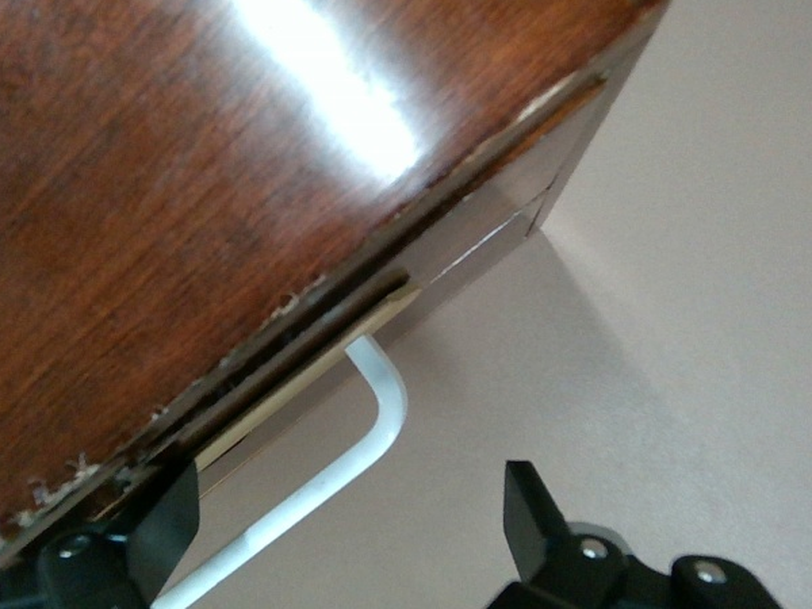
by how far is the handle at (368, 357) above or below the gripper axis in the wrist cam image
Measure in mm. Number only. Positive means down.

-43

What lateral offset separates the handle at (368, 357) from the gripper's fingertips, in mm? Number only. Positive means left.

-6

What distance is the handle at (368, 357) from the camera at, in mm? Number only.

154

